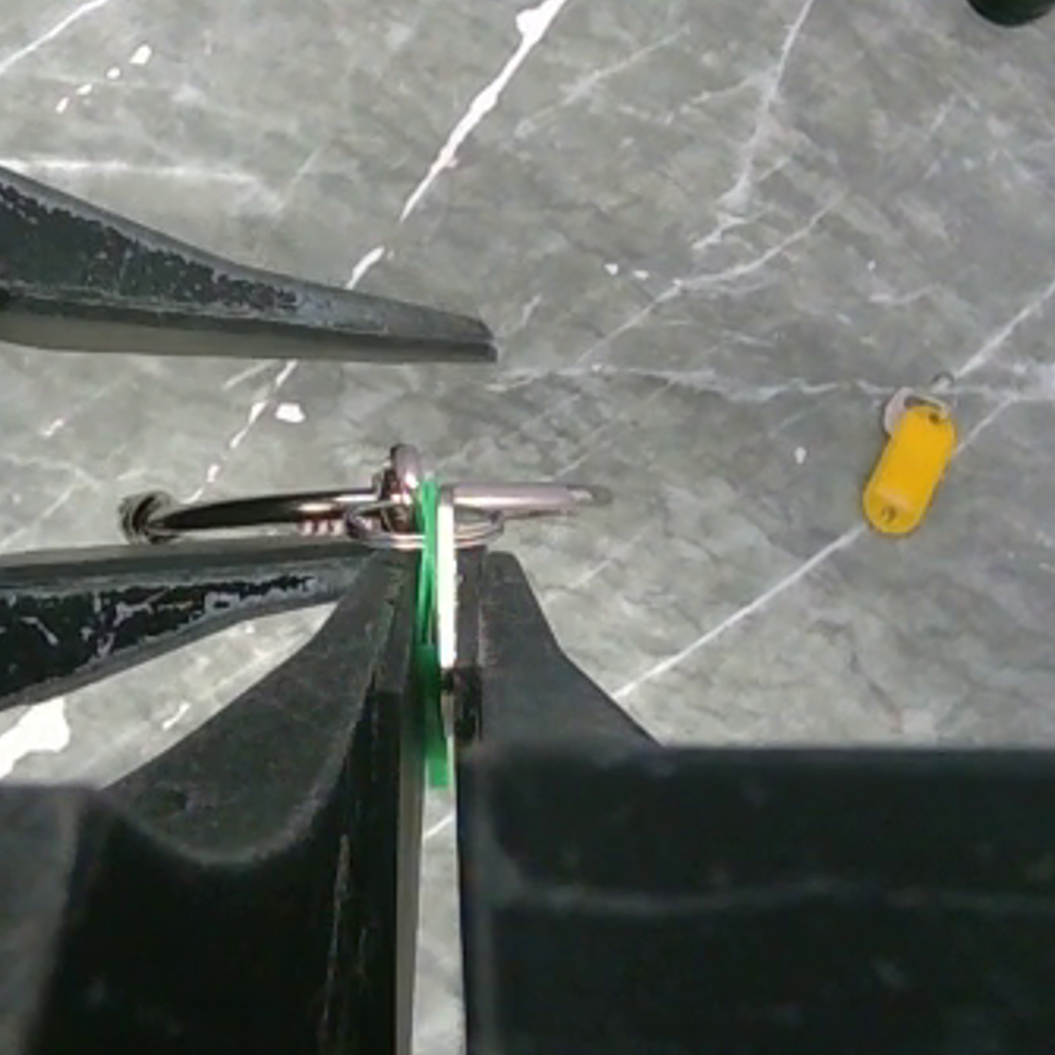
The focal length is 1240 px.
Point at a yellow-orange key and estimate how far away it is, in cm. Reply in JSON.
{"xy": [902, 486], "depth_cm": 43.9}
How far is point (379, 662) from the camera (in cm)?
10.5
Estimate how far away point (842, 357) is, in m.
0.445
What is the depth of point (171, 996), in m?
0.041
